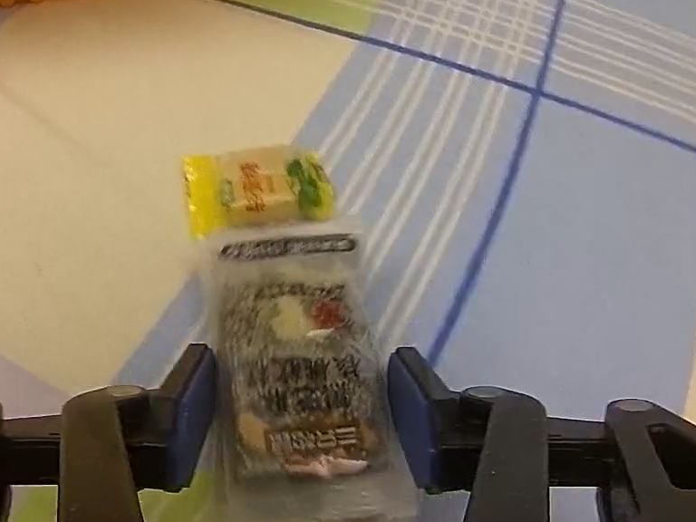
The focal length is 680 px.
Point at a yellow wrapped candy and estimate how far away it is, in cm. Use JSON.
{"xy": [259, 190], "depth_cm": 20.2}
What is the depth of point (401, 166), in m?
0.224
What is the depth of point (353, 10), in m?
0.277
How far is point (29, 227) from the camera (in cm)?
20.6
